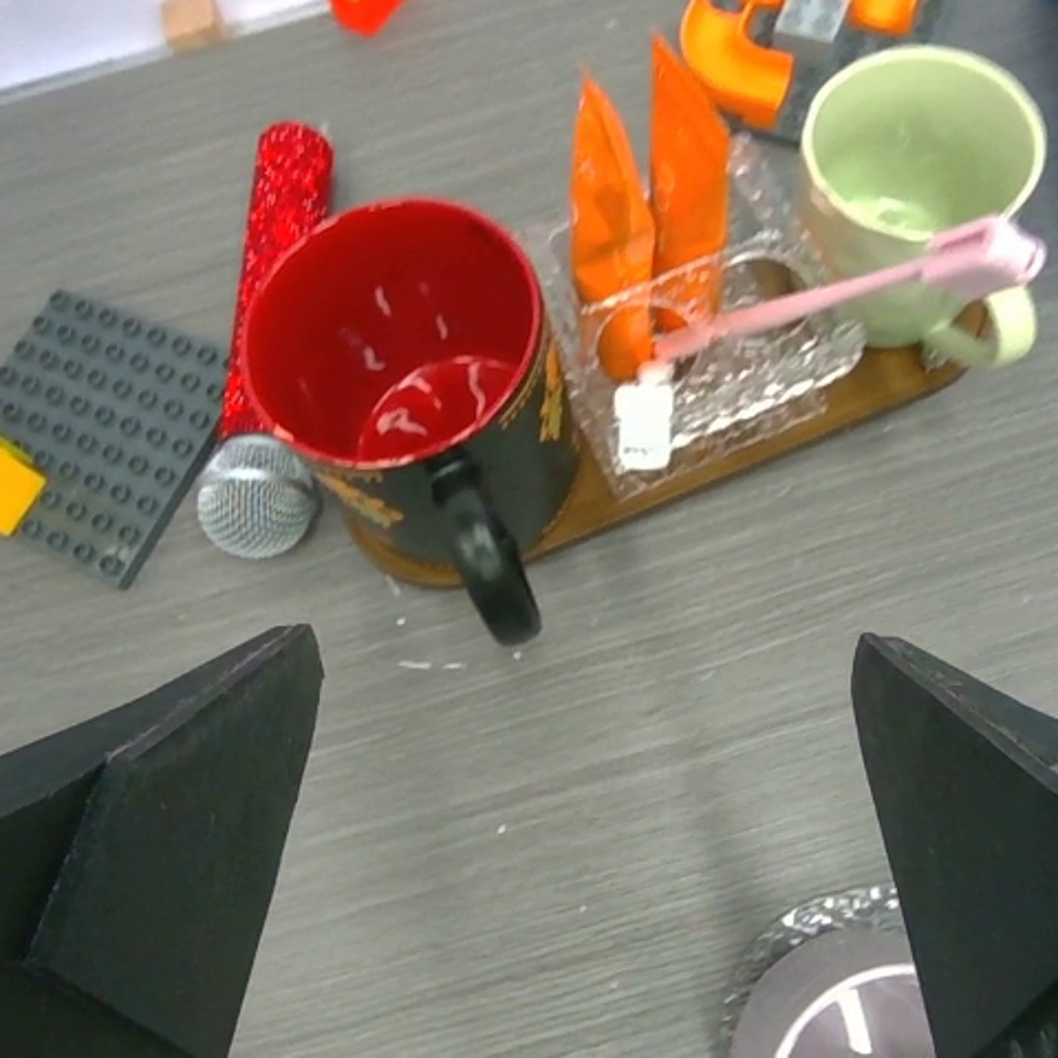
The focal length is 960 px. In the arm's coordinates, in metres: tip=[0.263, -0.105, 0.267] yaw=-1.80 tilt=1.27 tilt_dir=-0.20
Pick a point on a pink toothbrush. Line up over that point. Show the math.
Pink toothbrush: pixel (979, 258)
Where the gripper would land: (657, 818)
Offset right in the picture ≈ 0.102 m
Offset up in the picture ≈ 0.132 m
Picture right, in the arm's axes = (cos(yaw), sin(yaw)) = (cos(-1.80), sin(-1.80)) = (-0.227, -0.974)
Picture up, in the arm's axes = (-sin(yaw), cos(yaw)) = (0.974, -0.227)
Move = offset right × picture right + offset up × picture up = 0.102 × (-0.227, -0.974) + 0.132 × (0.974, -0.227) = (0.105, -0.129) m
New position = tip + move = (0.263, -0.105) + (0.105, -0.129) = (0.368, -0.234) m
Distance to move = √(0.105² + (-0.129)²) = 0.166 m
Lined up before moving (within 0.02 m)? 0.166 ≥ 0.02, so no
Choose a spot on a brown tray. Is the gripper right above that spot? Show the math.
Brown tray: pixel (889, 380)
Where the gripper would land: (657, 818)
Offset right in the picture ≈ 0.107 m
Offset up in the picture ≈ 0.179 m
Picture right, in the arm's axes = (cos(yaw), sin(yaw)) = (cos(-1.80), sin(-1.80)) = (-0.227, -0.974)
Picture up, in the arm's axes = (-sin(yaw), cos(yaw)) = (0.974, -0.227)
Move = offset right × picture right + offset up × picture up = 0.107 × (-0.227, -0.974) + 0.179 × (0.974, -0.227) = (0.150, -0.145) m
New position = tip + move = (0.263, -0.105) + (0.150, -0.145) = (0.413, -0.250) m
Distance to move = √(0.150² + (-0.145)²) = 0.209 m
Lined up (within 0.02 m)? 0.209 ≥ 0.02, so no
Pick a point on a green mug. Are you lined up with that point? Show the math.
Green mug: pixel (920, 133)
Where the gripper would land: (657, 818)
Offset right in the picture ≈ 0.121 m
Offset up in the picture ≈ 0.262 m
Picture right, in the arm's axes = (cos(yaw), sin(yaw)) = (cos(-1.80), sin(-1.80)) = (-0.227, -0.974)
Picture up, in the arm's axes = (-sin(yaw), cos(yaw)) = (0.974, -0.227)
Move = offset right × picture right + offset up × picture up = 0.121 × (-0.227, -0.974) + 0.262 × (0.974, -0.227) = (0.228, -0.177) m
New position = tip + move = (0.263, -0.105) + (0.228, -0.177) = (0.491, -0.282) m
Distance to move = √(0.228² + (-0.177)²) = 0.289 m
Lined up (within 0.02 m)? 0.289 ≥ 0.02, so no
